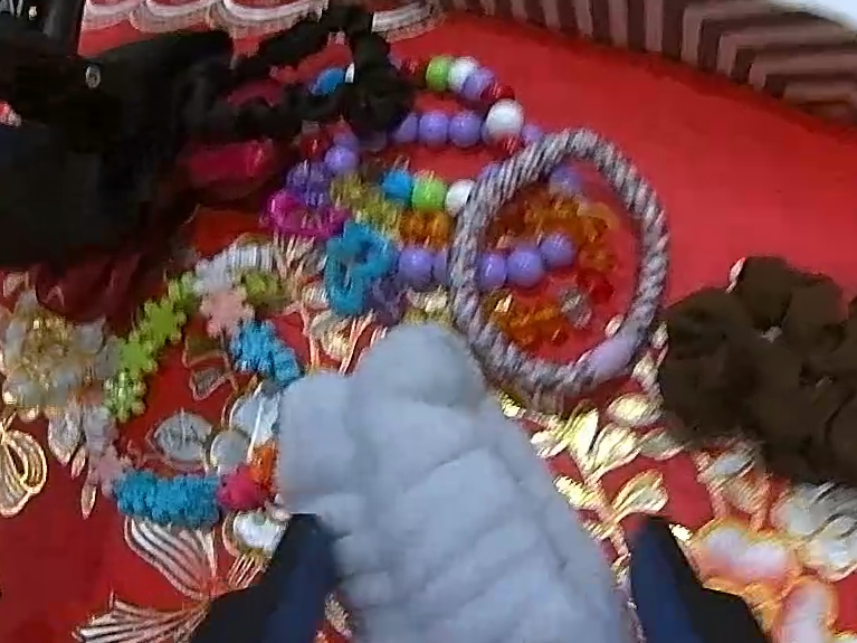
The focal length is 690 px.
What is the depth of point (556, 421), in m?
0.154
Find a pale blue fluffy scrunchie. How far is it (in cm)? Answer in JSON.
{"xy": [493, 626], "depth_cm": 10.2}
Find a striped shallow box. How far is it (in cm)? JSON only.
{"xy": [784, 50], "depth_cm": 15.8}
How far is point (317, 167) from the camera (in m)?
0.174
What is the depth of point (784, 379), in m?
0.125
